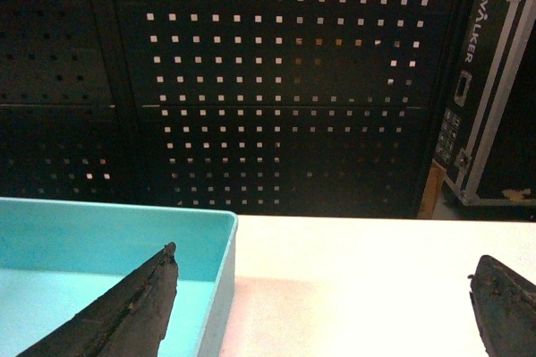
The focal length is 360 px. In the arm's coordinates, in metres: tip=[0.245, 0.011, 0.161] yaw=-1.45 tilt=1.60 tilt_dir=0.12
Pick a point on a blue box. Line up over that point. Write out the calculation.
Blue box: at (38, 285)
Where the gripper would land: below the image
Error right in the image ≈ -0.304 m
Error up in the image ≈ 0.223 m
Image right, in the arm's axes = (cos(yaw), sin(yaw)) = (cos(-1.45), sin(-1.45)) = (0.121, -0.993)
Image up, in the arm's axes = (-sin(yaw), cos(yaw)) = (0.993, 0.121)
Move = error right × image right + error up × image up = -0.304 × (0.121, -0.993) + 0.223 × (0.993, 0.121) = (0.185, 0.329) m
New position = tip + move = (0.245, 0.011) + (0.185, 0.329) = (0.430, 0.340) m
Distance to move = √(0.185² + 0.329²) = 0.377 m
Lined up before moving (within 0.02 m)? 0.377 ≥ 0.02, so no
